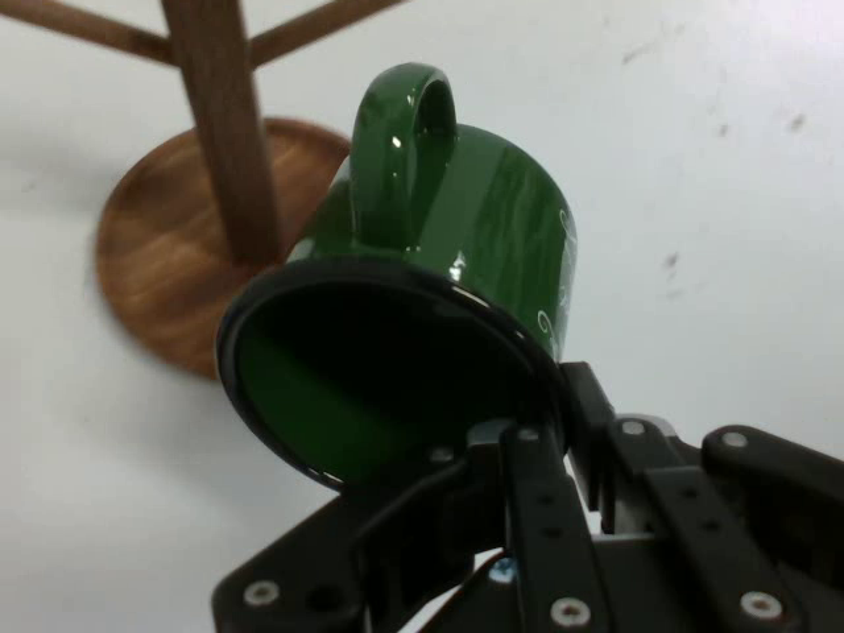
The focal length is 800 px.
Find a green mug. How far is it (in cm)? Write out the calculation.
Location: (409, 323)
Edge pixels: (323, 482), (529, 155)
Size in the image = √((529 − 323)² + (482 − 155)²) = 386 px
Physical size ≈ 10.3 cm
Depth = focal length × physical size / size in the image = 800 × 10.3 / 386 = 21.3 cm
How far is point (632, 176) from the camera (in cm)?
42.6
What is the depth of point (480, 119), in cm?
43.4
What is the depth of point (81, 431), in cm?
33.9
